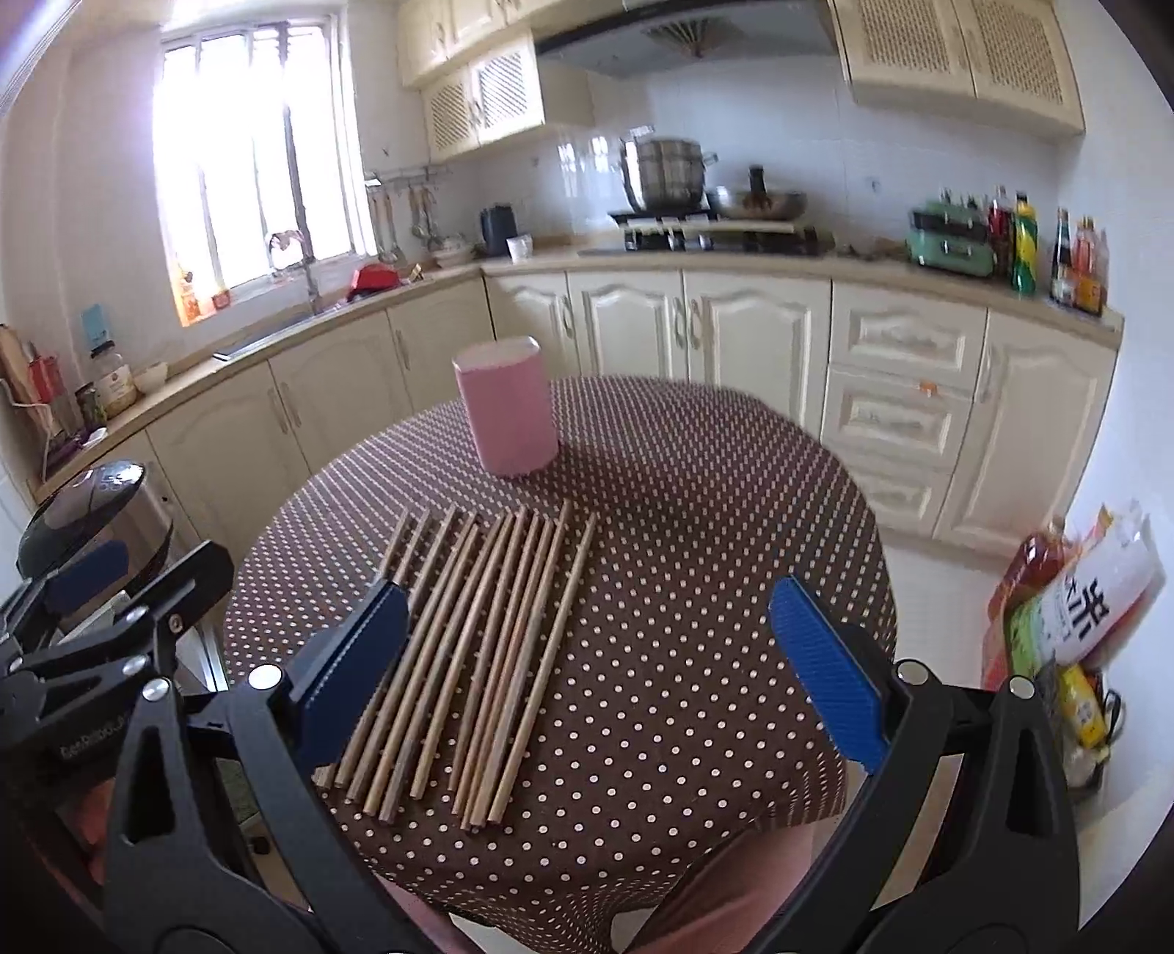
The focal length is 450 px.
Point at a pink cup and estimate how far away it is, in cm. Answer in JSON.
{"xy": [503, 382], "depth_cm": 38.5}
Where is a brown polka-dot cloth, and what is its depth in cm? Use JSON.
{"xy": [679, 733], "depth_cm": 19.1}
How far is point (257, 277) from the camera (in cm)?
138.7
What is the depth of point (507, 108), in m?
1.440
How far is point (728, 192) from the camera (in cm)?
111.4
